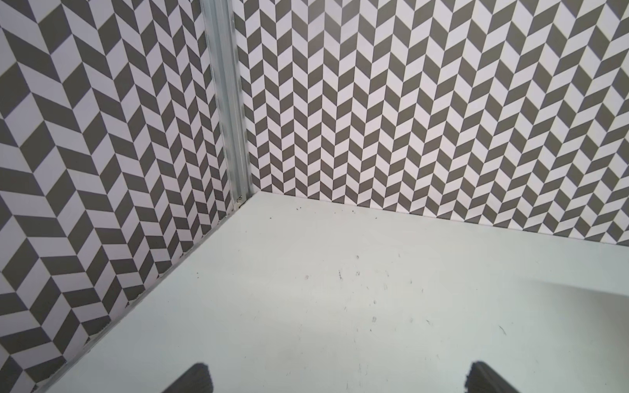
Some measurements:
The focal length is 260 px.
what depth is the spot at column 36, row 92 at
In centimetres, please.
22.8
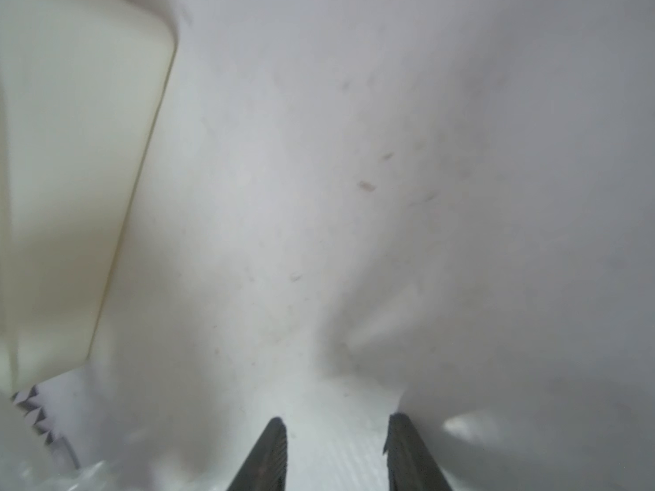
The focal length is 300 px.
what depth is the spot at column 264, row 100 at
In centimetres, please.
10.5
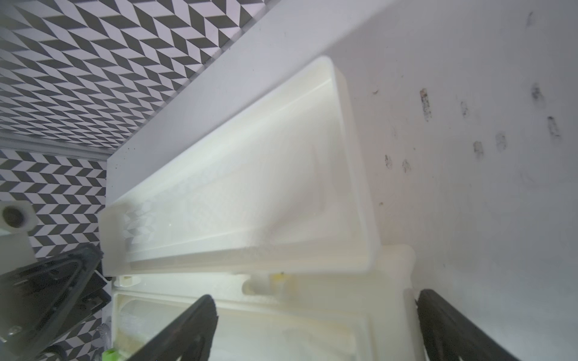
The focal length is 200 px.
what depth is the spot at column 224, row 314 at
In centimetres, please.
18.4
